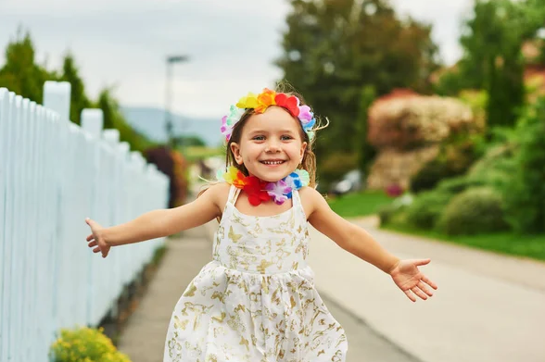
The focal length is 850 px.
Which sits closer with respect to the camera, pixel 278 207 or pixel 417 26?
pixel 278 207

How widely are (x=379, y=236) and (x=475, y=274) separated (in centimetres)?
885

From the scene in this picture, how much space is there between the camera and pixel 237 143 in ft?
11.4

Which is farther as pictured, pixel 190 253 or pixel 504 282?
pixel 190 253

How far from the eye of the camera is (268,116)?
3.32 metres

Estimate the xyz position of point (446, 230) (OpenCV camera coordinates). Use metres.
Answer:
(4.08, 1.17, 19.89)

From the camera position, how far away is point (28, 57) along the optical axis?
22.5 ft

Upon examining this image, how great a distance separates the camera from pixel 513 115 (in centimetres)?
2658

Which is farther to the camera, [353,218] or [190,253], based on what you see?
[353,218]

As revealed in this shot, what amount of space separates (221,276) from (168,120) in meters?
31.8

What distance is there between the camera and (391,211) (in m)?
25.8

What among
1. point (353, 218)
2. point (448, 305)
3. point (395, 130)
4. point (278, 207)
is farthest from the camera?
point (395, 130)

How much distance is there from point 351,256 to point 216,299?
40.9 feet

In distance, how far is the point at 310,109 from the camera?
3.53 meters

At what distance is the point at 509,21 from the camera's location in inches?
1851

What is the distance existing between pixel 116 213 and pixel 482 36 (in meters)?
42.1

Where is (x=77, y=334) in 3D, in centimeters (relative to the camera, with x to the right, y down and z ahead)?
(-114, 90, 493)

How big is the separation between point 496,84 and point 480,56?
2290 cm

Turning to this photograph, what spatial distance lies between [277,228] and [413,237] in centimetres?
1773

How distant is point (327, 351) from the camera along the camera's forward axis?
3.44 meters

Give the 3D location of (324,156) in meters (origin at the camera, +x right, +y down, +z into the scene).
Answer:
(3.22, -1.48, 52.13)

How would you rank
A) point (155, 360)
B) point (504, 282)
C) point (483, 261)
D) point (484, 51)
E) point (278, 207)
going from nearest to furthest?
1. point (278, 207)
2. point (155, 360)
3. point (504, 282)
4. point (483, 261)
5. point (484, 51)

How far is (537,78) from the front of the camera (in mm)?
38161
